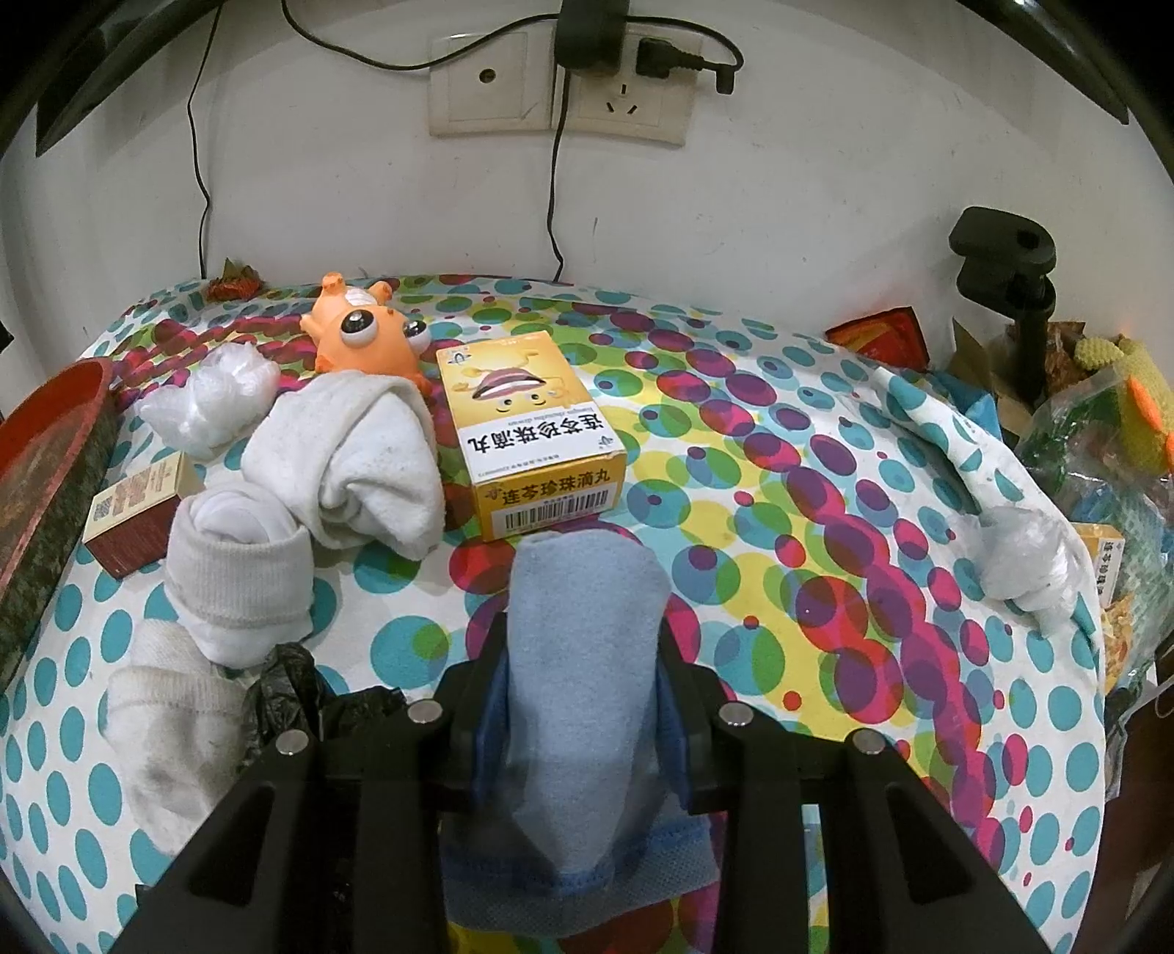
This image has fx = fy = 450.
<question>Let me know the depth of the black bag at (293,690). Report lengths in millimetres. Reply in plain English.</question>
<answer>From the viewpoint of this photo, the black bag at (293,690) is 84 millimetres away.</answer>
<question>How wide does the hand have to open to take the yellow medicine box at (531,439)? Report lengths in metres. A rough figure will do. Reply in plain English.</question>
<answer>The yellow medicine box at (531,439) measures 0.05 metres across.</answer>
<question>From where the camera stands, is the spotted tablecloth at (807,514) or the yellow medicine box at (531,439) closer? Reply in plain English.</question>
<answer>Out of the spotted tablecloth at (807,514) and the yellow medicine box at (531,439), closest to the camera is the yellow medicine box.</answer>
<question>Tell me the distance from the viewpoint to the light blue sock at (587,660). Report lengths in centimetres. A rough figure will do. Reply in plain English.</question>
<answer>The camera is separated from the light blue sock at (587,660) by 9 centimetres.</answer>
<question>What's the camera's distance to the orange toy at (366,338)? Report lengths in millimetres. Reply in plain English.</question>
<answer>Seen from the camera, the orange toy at (366,338) lies at a depth of 167 millimetres.</answer>
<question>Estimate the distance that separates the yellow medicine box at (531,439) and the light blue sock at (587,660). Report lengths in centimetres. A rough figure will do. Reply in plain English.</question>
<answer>Taking depth into account, the yellow medicine box at (531,439) and the light blue sock at (587,660) are 8 centimetres apart.</answer>
